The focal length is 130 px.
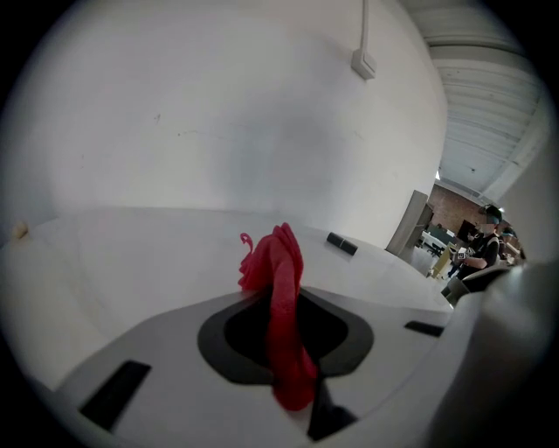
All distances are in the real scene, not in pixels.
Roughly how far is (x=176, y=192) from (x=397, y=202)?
3.792 ft

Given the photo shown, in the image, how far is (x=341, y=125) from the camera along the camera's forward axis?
0.334 meters

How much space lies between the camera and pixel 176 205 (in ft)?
0.913

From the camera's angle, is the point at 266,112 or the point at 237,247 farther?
the point at 266,112

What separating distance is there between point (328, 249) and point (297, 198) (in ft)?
0.628

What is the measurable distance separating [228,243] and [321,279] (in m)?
0.171

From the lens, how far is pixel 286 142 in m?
0.308

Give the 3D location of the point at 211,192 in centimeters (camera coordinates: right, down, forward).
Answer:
(-16.8, -8.0, 30.1)

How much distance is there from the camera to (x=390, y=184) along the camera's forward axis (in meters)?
0.583

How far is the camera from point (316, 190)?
41.7cm

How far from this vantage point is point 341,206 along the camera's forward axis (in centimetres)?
49.9

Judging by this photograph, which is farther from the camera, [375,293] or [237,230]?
[237,230]

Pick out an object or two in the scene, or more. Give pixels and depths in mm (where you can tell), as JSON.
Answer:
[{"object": "person", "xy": [485, 245]}, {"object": "cloth", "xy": [280, 288], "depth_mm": 88}]

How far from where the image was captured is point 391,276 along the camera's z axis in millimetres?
239

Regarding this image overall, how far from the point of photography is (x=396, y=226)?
2.918 feet

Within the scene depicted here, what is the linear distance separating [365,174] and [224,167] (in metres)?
0.524

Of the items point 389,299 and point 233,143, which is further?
point 233,143

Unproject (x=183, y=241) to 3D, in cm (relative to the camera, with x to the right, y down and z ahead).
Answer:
(-16.2, 3.0, 19.4)
